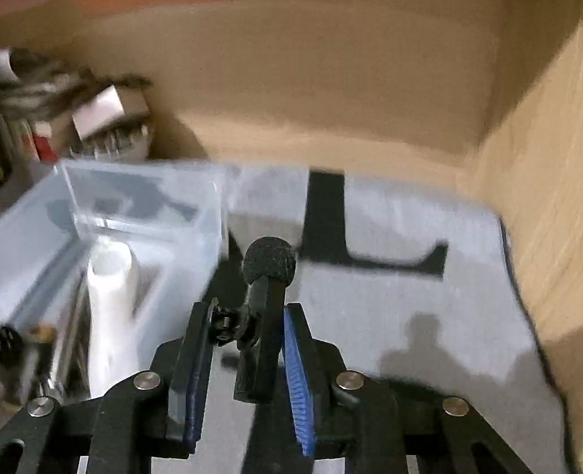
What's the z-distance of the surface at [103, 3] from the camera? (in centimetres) 32.1 cm
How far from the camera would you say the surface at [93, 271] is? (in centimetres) 22.3 cm
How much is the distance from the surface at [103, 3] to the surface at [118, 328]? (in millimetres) 394 mm
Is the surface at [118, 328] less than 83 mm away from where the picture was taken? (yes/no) No
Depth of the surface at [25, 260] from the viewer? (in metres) 0.234 m
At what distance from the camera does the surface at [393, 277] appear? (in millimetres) 299 mm
